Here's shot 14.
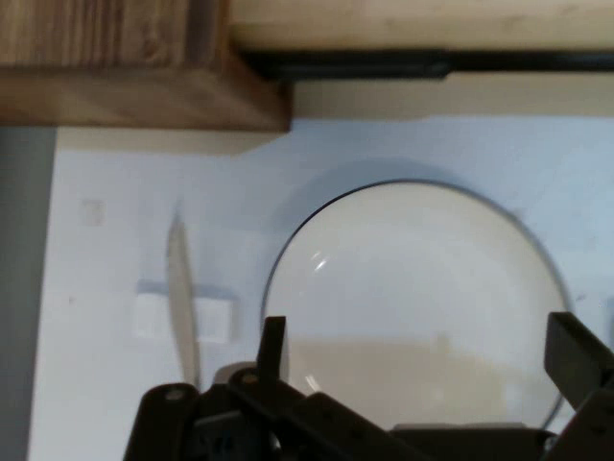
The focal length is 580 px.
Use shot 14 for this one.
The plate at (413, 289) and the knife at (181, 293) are 16 cm apart.
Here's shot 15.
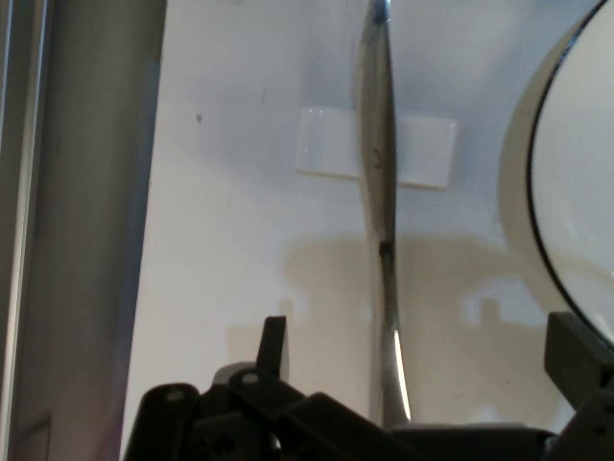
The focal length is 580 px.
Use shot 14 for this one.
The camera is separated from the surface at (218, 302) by 41 cm.
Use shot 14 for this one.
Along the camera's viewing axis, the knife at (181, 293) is 42 cm out.
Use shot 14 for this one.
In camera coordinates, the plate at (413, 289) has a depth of 38 cm.
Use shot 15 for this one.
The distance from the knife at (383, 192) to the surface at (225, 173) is 9 cm.
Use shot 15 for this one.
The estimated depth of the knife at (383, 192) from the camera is 27 cm.
